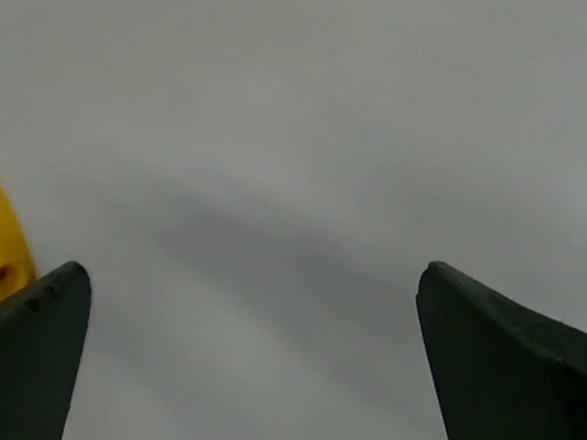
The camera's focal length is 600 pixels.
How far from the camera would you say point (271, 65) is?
Around 39.6 cm.
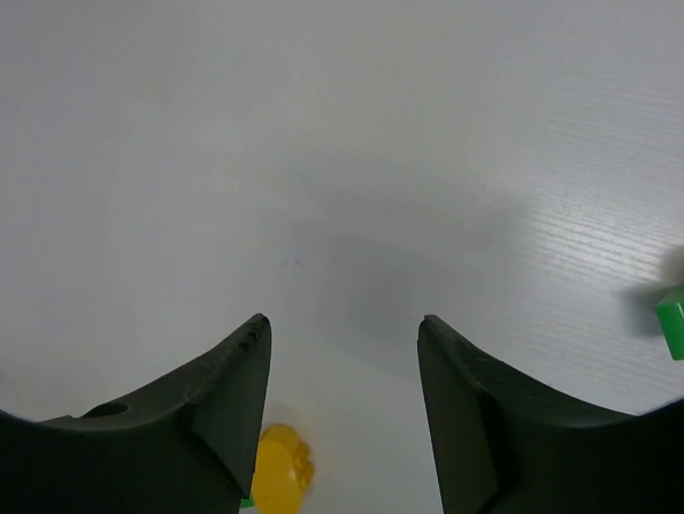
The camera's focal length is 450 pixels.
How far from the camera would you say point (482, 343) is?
Around 31.6 cm.
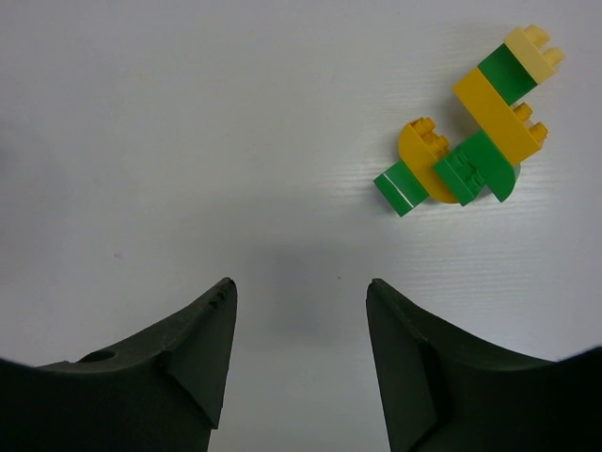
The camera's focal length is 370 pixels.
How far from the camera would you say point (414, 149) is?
Around 24.4 cm.
